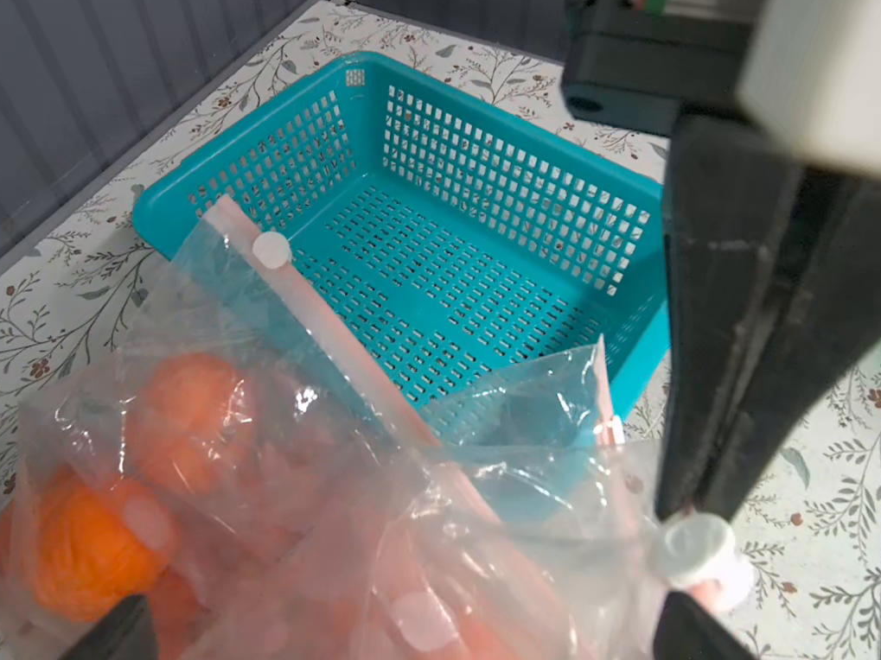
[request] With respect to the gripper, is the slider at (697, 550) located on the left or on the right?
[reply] Right
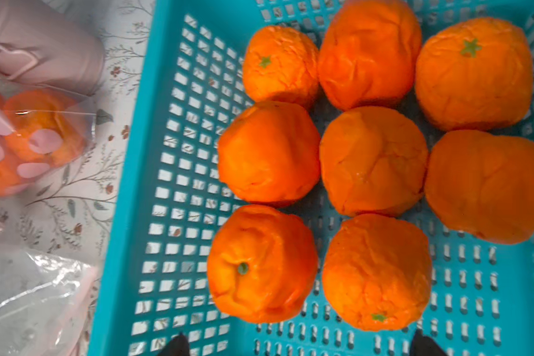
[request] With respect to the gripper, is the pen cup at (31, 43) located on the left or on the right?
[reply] Left
